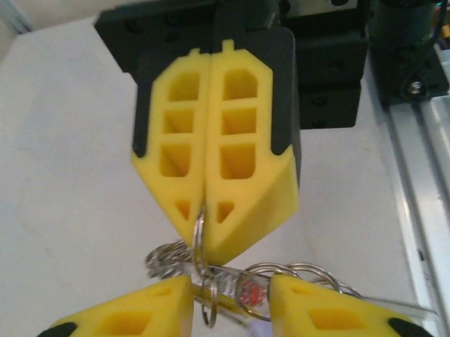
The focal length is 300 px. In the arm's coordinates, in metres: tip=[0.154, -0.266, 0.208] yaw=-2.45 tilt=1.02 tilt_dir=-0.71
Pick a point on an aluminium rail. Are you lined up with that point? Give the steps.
Aluminium rail: at (439, 188)
Where the gripper would land if lowered straight down: (239, 295)
Offset right in the picture: about 0.151 m
Offset up in the picture: about 0.119 m
Picture right, in the arm's axes = (cos(yaw), sin(yaw)) = (cos(-2.45), sin(-2.45)) = (-0.770, -0.638)
Picture up, in the arm's axes = (-sin(yaw), cos(yaw)) = (0.638, -0.770)
Move = offset right * picture right + offset up * picture up = 0.151 * (-0.770, -0.638) + 0.119 * (0.638, -0.770) = (-0.040, -0.188) m
Target = tip + move = (0.154, -0.266) + (-0.040, -0.188) = (0.114, -0.454) m
Distance to move = sqrt((-0.040)^2 + (-0.188)^2) = 0.192 m
Lined up (within 0.02 m)? 0.192 >= 0.02, so no
